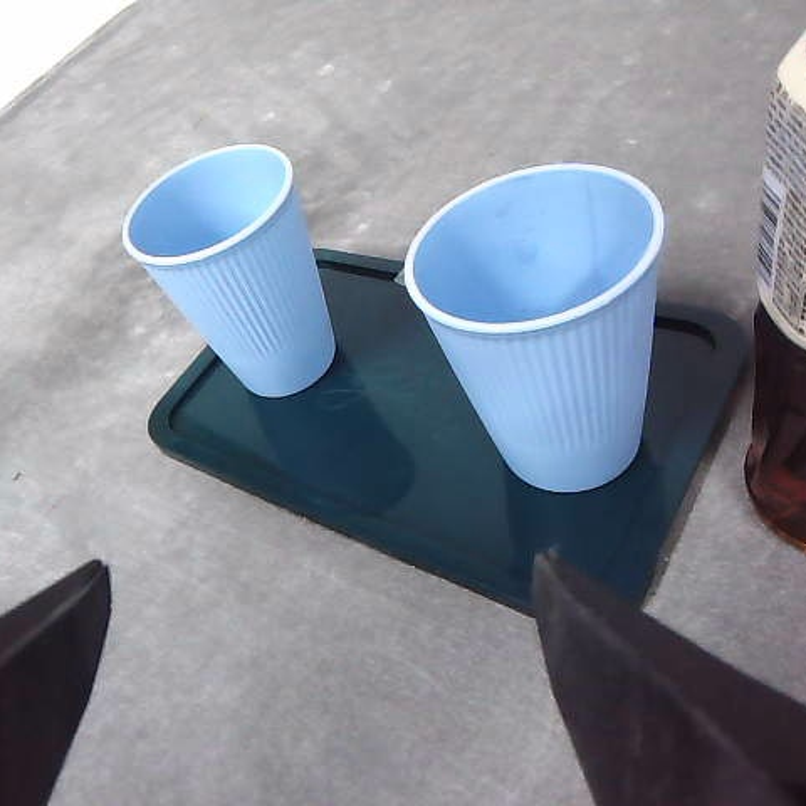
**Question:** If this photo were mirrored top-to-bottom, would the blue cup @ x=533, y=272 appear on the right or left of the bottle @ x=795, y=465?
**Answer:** Left.

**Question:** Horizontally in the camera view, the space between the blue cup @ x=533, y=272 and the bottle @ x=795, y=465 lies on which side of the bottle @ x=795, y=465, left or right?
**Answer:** Left.

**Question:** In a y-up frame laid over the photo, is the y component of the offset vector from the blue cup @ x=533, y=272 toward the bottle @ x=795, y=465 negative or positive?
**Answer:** Negative.

